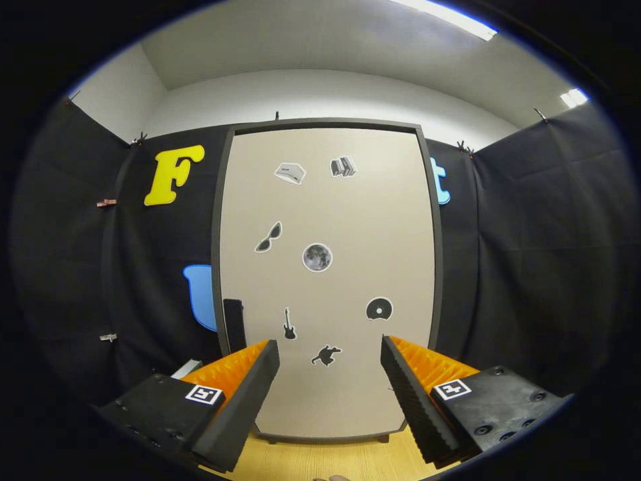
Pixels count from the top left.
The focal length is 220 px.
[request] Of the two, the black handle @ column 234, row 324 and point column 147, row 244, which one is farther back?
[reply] point column 147, row 244
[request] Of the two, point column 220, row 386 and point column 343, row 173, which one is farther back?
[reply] point column 343, row 173
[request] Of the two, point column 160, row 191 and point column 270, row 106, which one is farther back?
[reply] point column 270, row 106
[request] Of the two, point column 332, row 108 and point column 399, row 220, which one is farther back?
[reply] point column 332, row 108
